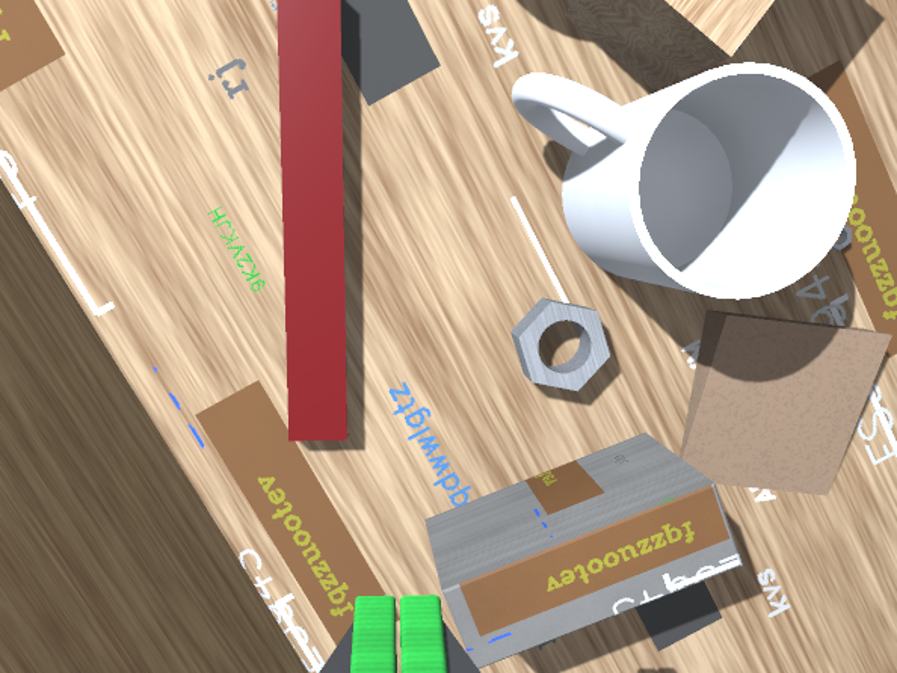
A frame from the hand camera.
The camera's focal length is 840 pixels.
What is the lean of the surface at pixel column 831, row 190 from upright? ~0 degrees.
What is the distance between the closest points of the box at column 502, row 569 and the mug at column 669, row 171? ~63 millimeters.
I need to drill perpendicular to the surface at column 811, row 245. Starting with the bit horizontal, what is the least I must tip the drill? ~1 degree.
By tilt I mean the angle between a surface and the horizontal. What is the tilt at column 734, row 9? ~0 degrees.
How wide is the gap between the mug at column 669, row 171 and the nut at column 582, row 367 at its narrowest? ~17 millimeters.
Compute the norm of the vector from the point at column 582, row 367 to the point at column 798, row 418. ~96 millimeters.
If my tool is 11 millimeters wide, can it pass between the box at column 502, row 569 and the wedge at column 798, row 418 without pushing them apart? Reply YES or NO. NO.
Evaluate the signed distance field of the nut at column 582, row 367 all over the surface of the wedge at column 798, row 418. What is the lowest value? ~42 millimeters.
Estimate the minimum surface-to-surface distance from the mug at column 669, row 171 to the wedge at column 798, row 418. ~19 millimeters.
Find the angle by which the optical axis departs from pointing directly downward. ~10 degrees.
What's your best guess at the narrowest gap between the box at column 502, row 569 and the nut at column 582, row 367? ~32 millimeters.
